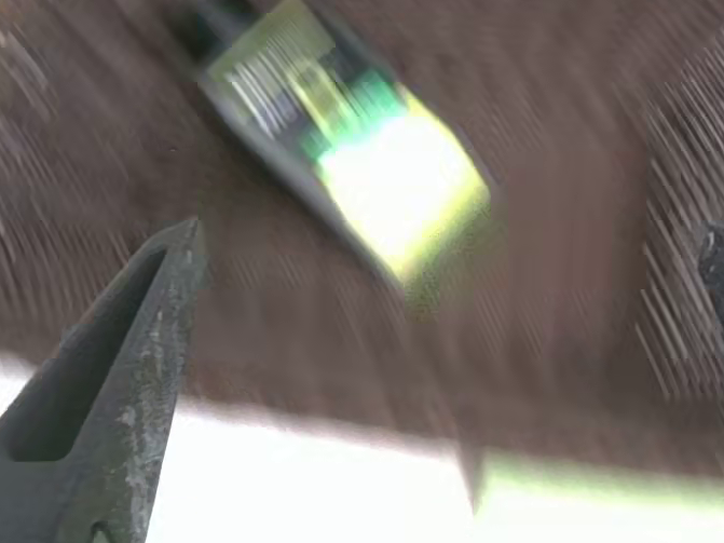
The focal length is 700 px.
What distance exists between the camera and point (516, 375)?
30.9 cm

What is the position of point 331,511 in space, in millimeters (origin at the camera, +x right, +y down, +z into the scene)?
(-12, 102, 298)

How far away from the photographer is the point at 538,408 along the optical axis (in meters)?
0.308

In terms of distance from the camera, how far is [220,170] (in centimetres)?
31.0

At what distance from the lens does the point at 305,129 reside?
272mm

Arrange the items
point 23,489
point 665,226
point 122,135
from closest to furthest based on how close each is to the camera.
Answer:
point 23,489
point 122,135
point 665,226

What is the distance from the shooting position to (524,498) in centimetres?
30.2

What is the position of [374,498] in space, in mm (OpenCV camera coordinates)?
(6, 97, 300)

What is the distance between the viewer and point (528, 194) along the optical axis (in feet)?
1.056

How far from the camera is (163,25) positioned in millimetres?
299

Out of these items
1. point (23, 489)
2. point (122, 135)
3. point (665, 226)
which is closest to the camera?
point (23, 489)

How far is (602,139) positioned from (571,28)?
2.14 inches

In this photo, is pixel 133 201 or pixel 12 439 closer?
pixel 12 439

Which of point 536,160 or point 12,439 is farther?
point 536,160

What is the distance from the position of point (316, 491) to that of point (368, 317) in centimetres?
7.7

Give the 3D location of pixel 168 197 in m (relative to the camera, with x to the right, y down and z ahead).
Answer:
(-0.083, -0.032, 0.305)

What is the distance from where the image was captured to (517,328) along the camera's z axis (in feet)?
1.021

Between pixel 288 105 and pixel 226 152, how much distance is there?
0.164 ft

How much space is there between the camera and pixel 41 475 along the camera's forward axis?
0.073 meters

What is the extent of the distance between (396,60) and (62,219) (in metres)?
0.164

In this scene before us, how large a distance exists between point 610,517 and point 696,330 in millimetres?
95

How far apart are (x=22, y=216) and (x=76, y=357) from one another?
170mm

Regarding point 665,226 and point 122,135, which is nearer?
point 122,135
